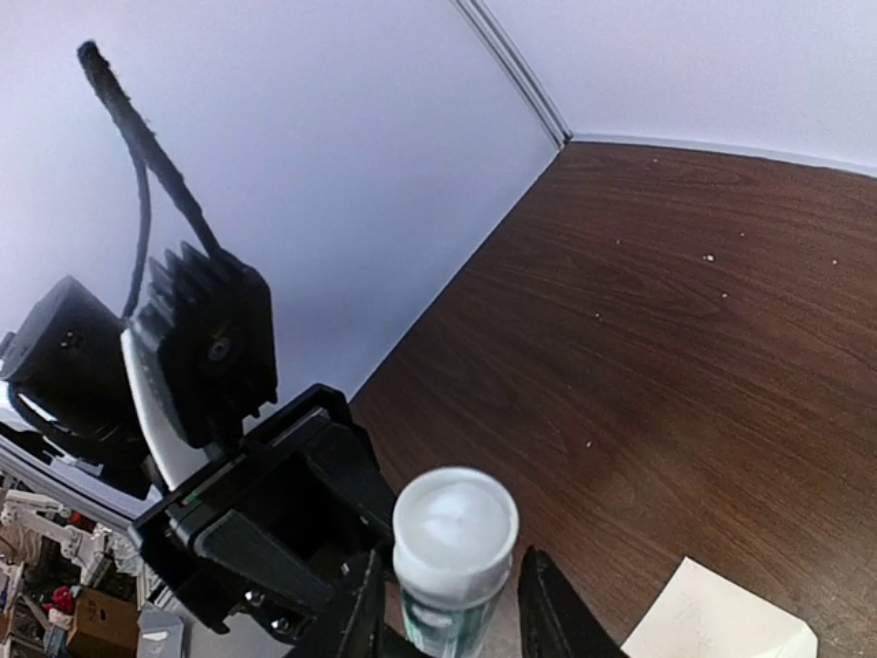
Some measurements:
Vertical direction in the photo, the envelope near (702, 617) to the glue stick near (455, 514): up.
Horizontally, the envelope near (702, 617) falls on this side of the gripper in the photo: right
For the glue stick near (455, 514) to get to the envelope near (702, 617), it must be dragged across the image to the right.
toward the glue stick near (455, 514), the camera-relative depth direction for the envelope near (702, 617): closer
